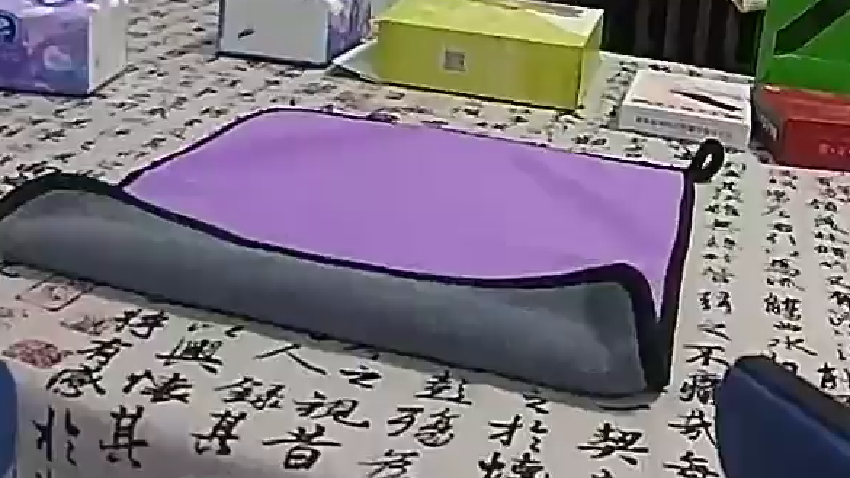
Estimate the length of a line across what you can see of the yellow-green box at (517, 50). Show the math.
True size ≈ 17.2 cm
Endpoints: (377, 30), (596, 62)
Size in pixels = √((596 - 377)² + (62 - 30)²) = 221 px
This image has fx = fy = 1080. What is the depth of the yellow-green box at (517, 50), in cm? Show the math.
Depth = focal length · true size / size in pixels = 1080 · 17.2 / 221 = 84.1 cm
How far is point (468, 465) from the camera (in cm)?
34.2
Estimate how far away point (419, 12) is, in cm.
88.8
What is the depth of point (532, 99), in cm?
82.8
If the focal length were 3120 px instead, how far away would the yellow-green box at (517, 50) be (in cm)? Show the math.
Depth = focal length · true size / size in pixels = 3120 · 17.2 / 221 = 242.8 cm
